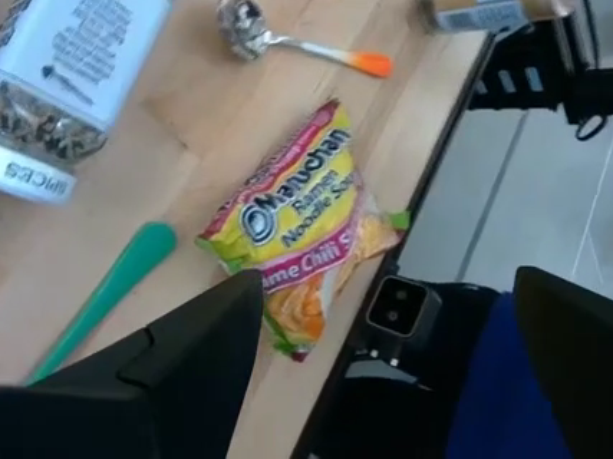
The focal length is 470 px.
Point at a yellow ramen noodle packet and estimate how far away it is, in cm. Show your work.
Location: (297, 227)
Endpoints: (252, 175), (353, 266)
Size in pixels = sqrt((353 - 252)^2 + (266 - 175)^2) = 136 px
Actual size ≈ 8.0 cm
Depth = focal length * actual size / size in pixels = 470 * 8.0 / 136 = 27.6 cm
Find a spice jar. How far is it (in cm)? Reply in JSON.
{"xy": [72, 43], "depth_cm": 16.7}
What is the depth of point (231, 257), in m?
0.244
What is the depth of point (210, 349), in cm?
7.6
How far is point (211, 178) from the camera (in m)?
0.265
